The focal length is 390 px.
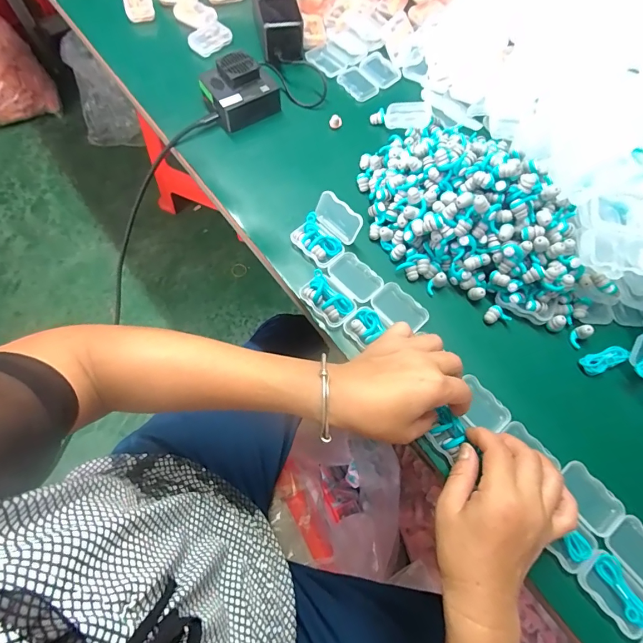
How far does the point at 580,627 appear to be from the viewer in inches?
12.60

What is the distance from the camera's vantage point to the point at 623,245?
37.3 centimetres

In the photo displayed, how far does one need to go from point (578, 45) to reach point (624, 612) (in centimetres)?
64.8

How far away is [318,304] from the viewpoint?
15.58 inches

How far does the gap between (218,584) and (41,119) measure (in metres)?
1.810

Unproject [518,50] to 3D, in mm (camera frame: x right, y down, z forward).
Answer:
(272, -374, 540)

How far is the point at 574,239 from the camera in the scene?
38.1 cm

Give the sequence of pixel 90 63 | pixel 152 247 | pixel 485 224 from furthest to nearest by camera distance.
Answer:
pixel 90 63, pixel 152 247, pixel 485 224

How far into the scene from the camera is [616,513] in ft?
1.107

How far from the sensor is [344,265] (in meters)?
0.422

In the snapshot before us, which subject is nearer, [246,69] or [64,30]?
[246,69]

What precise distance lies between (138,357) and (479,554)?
0.903 ft

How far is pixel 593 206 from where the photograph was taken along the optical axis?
36.9 centimetres

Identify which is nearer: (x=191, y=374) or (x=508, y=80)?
(x=191, y=374)

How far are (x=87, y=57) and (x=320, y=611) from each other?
1.848 meters

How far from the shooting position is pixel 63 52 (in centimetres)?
141.4

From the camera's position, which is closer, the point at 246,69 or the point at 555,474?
the point at 555,474

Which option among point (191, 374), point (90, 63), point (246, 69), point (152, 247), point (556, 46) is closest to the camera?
point (191, 374)

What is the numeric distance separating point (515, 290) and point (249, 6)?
23.73 inches

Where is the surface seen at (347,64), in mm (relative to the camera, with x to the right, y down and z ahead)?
(36, -354, 539)

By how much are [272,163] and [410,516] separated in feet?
2.743

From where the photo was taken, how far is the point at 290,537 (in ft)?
1.708

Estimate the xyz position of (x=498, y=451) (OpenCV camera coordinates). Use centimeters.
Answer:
(13.4, 9.8, 29.6)
